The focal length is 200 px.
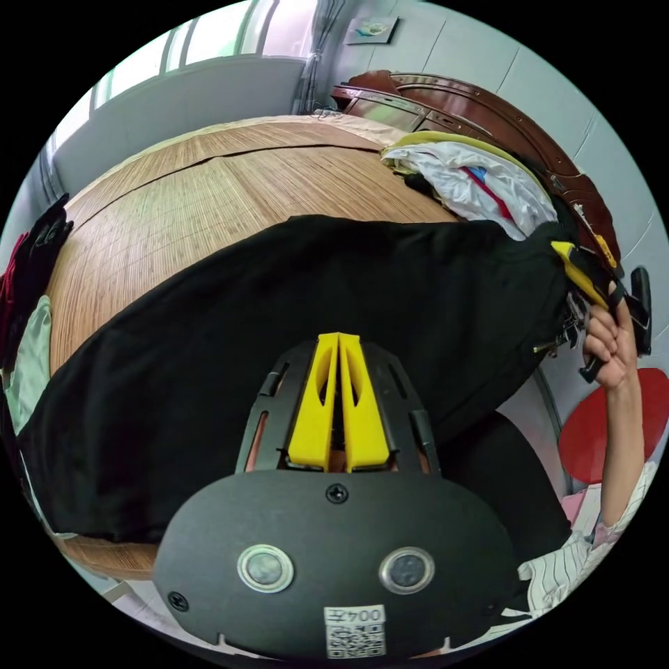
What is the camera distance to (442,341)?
0.212 m

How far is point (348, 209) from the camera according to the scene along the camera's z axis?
13.81 inches

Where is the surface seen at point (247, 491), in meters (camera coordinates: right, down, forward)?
(-0.026, 0.044, 0.044)

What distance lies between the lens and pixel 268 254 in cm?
22.1

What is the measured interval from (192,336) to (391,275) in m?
0.249

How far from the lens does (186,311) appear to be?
181mm

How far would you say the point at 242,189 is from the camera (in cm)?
32.6

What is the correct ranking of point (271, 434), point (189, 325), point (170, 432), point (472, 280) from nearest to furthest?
point (271, 434) → point (170, 432) → point (189, 325) → point (472, 280)

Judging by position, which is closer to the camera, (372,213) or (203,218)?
(203,218)

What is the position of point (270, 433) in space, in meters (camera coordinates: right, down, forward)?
(-0.024, 0.034, 0.066)

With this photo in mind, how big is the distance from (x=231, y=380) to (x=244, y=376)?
0.014 meters

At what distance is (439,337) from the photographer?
214 mm

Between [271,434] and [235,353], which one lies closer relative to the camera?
[271,434]

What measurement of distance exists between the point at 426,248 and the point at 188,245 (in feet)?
1.273

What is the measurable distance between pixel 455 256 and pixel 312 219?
0.241 meters

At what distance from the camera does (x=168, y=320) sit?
6.80 inches

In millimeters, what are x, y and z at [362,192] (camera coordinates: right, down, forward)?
(63, -364, 402)

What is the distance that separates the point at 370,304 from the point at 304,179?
400 mm

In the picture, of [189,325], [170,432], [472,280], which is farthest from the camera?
[472,280]

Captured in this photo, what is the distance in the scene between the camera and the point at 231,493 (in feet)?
0.140

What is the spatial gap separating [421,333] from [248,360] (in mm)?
188

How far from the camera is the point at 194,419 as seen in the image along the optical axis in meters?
0.147

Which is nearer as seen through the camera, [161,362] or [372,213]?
[161,362]
